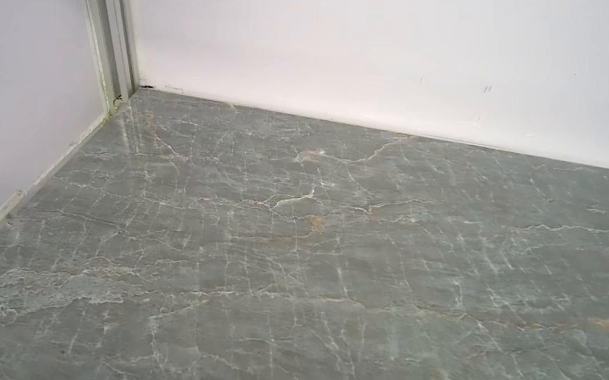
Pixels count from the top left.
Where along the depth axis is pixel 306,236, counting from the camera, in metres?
Roughly 0.290 metres.
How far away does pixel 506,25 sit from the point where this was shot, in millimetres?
Roughly 404 millimetres.
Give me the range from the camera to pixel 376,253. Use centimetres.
Roughly 28.8 centimetres.
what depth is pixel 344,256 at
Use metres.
Roughly 0.280 metres.
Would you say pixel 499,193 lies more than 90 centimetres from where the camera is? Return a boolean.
False
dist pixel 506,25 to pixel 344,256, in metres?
Roughly 0.270 metres.
